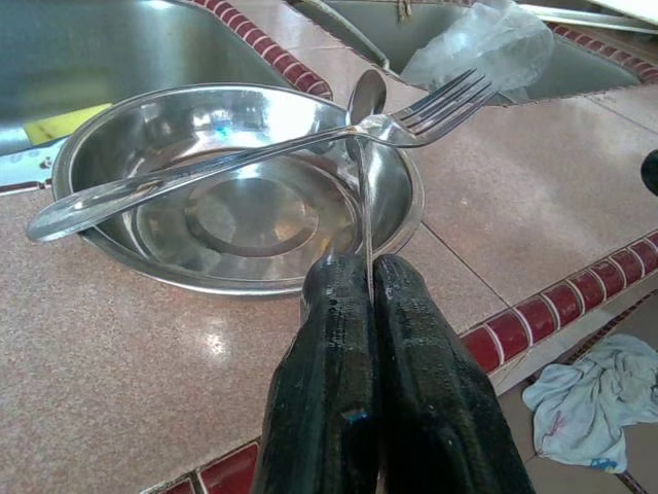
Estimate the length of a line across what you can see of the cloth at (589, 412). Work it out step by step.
Real size ≈ 27.1 cm
Edge pixels: (589, 351), (589, 466)
Apparent size = 466 - 351 = 115 px
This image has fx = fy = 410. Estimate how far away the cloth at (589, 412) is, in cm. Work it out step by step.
Depth = focal length * real size / apparent size = 410 * 27.1 / 115 = 96.6 cm
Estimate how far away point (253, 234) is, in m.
0.20
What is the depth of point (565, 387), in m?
0.98
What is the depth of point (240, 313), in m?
0.16
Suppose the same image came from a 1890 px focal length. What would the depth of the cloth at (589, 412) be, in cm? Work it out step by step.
Depth = focal length * real size / apparent size = 1890 * 27.1 / 115 = 445.4 cm
